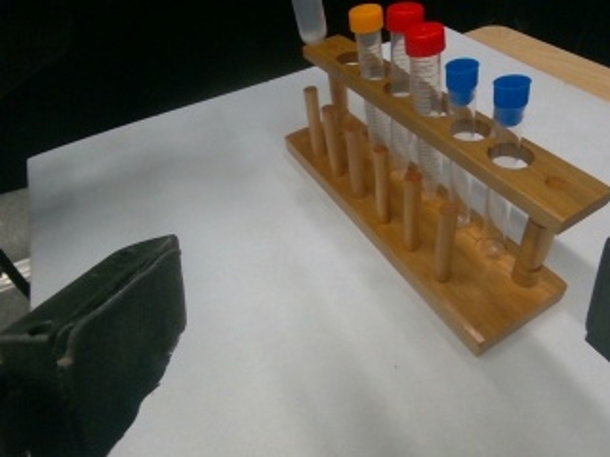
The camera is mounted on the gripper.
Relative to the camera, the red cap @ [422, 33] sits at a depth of 20.9 centimeters.
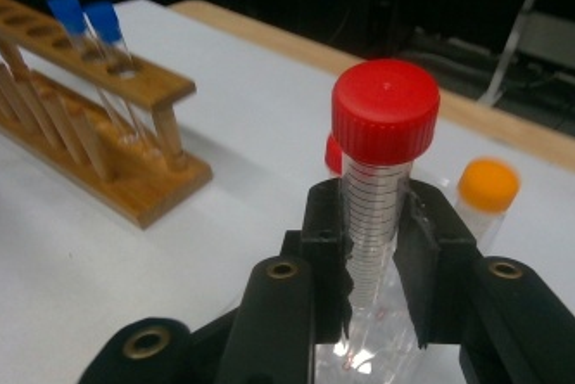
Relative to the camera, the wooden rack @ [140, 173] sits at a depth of 27.7 centimeters.
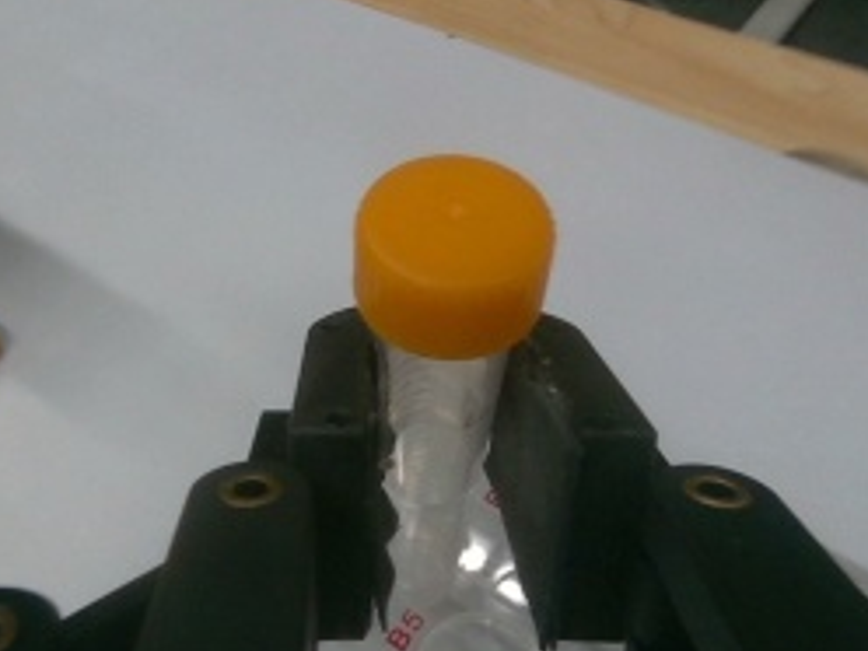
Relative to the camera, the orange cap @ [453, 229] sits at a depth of 6.4 centimeters.
